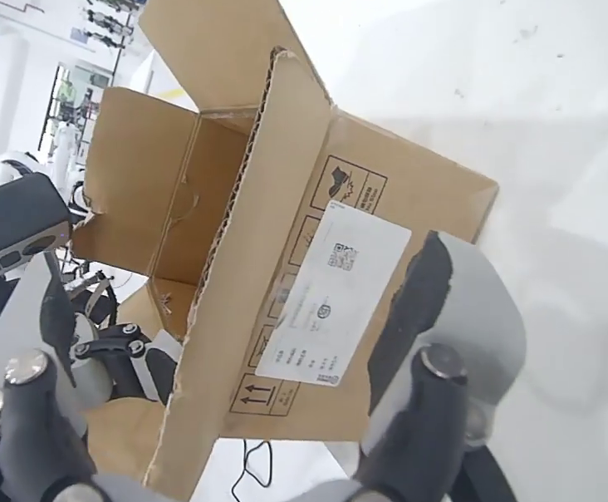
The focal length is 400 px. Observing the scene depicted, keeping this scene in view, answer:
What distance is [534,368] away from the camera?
0.272 m

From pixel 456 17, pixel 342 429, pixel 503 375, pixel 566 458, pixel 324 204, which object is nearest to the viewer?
pixel 503 375

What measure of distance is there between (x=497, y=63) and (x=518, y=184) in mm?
110

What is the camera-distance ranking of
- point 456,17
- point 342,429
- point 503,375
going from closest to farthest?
1. point 503,375
2. point 342,429
3. point 456,17

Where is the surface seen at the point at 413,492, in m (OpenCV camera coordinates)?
(0.018, 0.039, 0.067)

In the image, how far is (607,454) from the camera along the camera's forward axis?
0.231 m

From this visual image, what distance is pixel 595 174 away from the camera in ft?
0.873

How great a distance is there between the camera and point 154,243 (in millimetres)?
405

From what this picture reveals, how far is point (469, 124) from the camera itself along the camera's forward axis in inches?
13.86

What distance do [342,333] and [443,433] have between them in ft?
0.620

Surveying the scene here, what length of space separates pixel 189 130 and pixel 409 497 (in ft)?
1.265

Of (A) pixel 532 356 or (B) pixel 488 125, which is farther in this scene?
(B) pixel 488 125

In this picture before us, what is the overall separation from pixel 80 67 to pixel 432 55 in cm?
844.6

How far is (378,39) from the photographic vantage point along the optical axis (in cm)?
47.7

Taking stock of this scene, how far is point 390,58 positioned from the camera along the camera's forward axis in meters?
0.452

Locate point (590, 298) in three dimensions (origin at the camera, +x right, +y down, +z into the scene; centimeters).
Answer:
(16.8, 2.8, 25.5)

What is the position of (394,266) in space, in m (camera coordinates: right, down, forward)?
(0.053, 0.009, 0.253)

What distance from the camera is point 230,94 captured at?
0.267 m

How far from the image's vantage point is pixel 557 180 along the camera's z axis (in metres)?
0.285

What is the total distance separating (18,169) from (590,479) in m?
2.423

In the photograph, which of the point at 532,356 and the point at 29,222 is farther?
the point at 532,356

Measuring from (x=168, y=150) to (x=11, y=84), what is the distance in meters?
8.555
